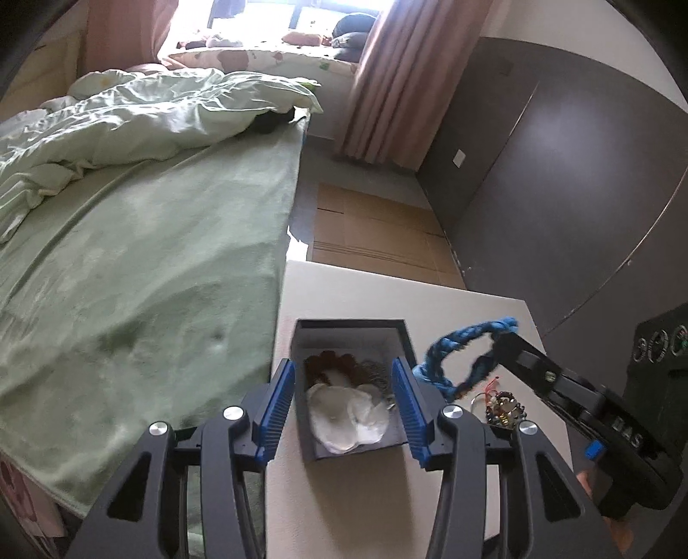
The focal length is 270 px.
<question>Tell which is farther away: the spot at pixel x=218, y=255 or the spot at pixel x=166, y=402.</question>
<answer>The spot at pixel x=218, y=255</answer>
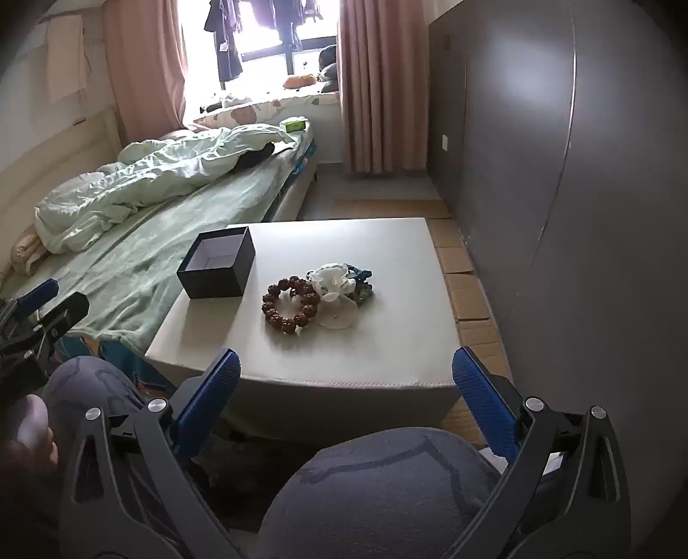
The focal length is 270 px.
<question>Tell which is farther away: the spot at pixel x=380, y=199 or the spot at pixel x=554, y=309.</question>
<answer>The spot at pixel x=380, y=199</answer>
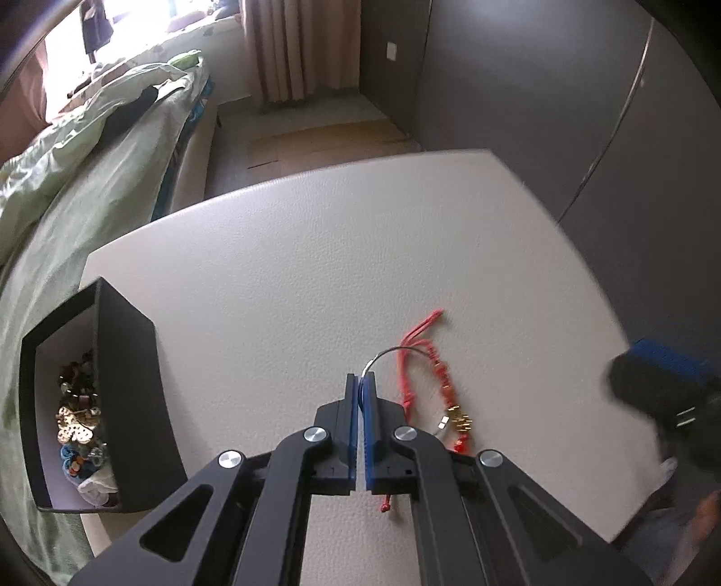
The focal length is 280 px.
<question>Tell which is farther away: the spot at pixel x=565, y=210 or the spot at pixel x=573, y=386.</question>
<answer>The spot at pixel x=565, y=210</answer>
